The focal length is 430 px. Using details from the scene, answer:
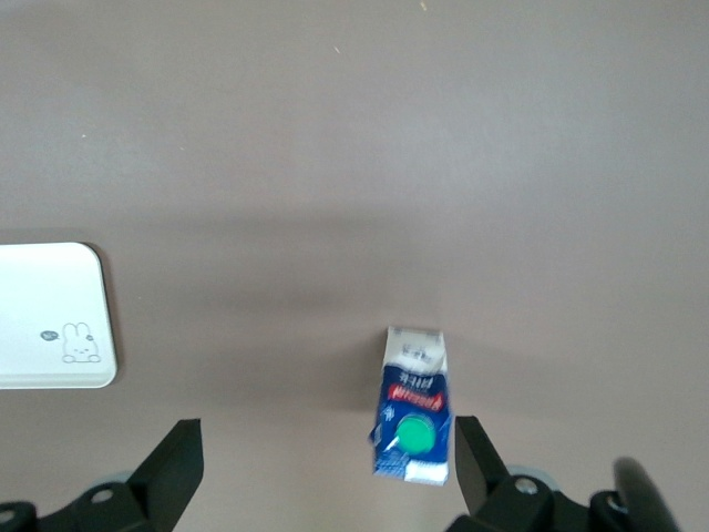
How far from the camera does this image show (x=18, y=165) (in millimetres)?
589

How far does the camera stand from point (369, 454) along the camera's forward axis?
24.96 inches

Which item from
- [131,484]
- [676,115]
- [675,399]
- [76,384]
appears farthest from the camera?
[76,384]

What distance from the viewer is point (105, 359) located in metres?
0.630

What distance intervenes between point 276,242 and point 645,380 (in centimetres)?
53.7

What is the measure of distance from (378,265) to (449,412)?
22.5 cm

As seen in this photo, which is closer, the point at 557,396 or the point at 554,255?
the point at 554,255

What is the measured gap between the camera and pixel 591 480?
61.4 centimetres

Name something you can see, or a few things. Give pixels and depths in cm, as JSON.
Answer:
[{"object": "tray", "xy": [49, 315], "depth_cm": 62.3}, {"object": "milk", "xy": [417, 406], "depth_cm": 41.8}]

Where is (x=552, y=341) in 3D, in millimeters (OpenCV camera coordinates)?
(265, 101, 579)

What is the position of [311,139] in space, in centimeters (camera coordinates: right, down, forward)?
(-5.8, -16.6, 55.2)

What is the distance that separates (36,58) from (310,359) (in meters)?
0.543

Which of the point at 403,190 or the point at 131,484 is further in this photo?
the point at 403,190

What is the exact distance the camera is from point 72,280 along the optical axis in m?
0.609

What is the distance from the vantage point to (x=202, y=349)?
24.46 inches

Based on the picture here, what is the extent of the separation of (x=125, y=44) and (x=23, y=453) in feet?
2.116

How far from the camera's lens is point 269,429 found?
25.14 inches

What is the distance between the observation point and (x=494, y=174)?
54.3 centimetres
